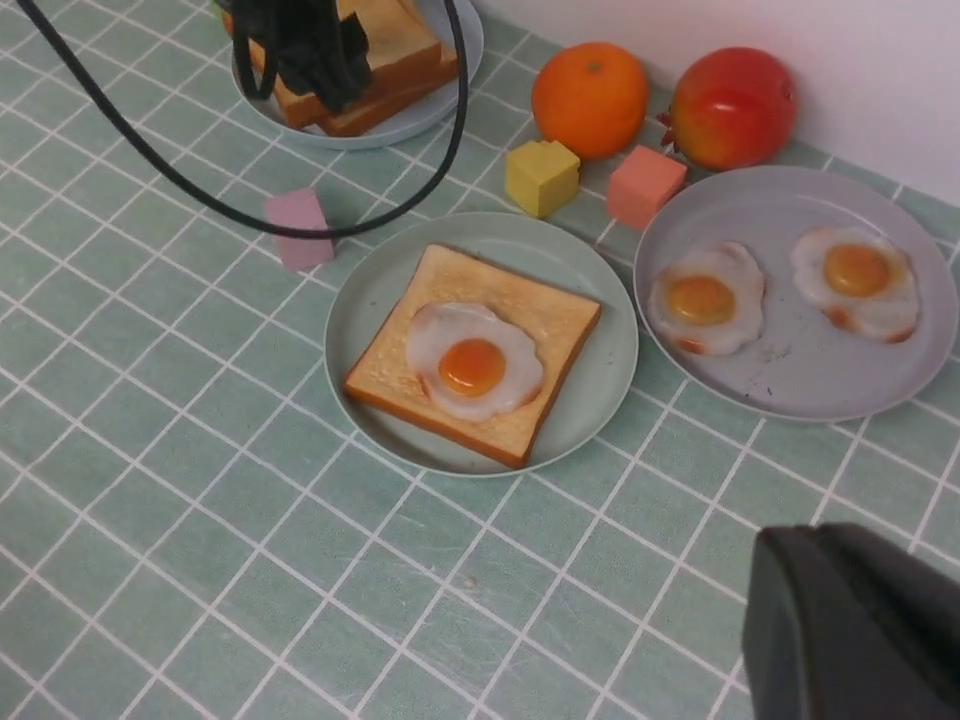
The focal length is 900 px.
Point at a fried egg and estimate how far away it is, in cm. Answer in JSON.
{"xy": [475, 366], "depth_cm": 51.8}
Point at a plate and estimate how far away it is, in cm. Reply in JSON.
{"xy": [519, 243], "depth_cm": 58.4}
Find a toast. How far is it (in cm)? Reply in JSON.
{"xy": [555, 316], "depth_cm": 54.0}
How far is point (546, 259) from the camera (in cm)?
57.8
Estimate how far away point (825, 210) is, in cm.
58.1
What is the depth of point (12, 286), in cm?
60.2
